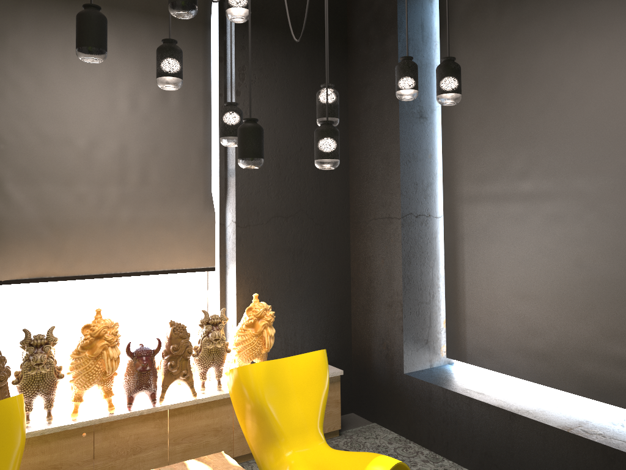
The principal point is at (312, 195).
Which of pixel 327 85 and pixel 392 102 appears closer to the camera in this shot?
pixel 327 85

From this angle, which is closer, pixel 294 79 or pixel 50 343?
pixel 50 343

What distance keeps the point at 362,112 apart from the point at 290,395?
8.11 ft

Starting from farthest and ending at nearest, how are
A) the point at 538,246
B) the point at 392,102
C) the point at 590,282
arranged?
1. the point at 392,102
2. the point at 538,246
3. the point at 590,282

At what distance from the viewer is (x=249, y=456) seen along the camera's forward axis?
383cm

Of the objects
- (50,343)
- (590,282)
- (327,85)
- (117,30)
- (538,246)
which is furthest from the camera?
(117,30)

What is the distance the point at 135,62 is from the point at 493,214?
2.93 meters

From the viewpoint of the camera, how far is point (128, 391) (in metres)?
3.39

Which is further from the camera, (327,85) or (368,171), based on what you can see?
(368,171)

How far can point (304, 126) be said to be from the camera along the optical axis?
4.62m

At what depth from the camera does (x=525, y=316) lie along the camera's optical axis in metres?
3.79

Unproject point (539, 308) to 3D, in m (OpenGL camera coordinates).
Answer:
(1.55, -0.77, -3.69)

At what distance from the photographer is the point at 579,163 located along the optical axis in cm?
346

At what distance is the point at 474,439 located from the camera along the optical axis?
142 inches

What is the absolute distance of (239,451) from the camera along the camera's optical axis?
148 inches

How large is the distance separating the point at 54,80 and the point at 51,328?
1734mm

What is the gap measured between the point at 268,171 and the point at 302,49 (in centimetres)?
110

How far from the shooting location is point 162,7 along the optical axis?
4.23 metres

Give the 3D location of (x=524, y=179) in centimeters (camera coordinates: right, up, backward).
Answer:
(149, 11, -381)

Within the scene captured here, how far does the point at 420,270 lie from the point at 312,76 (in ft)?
6.17

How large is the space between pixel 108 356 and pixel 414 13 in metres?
3.41

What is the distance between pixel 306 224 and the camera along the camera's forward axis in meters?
4.59

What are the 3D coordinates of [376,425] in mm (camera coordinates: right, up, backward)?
(527, -1888, -4459)
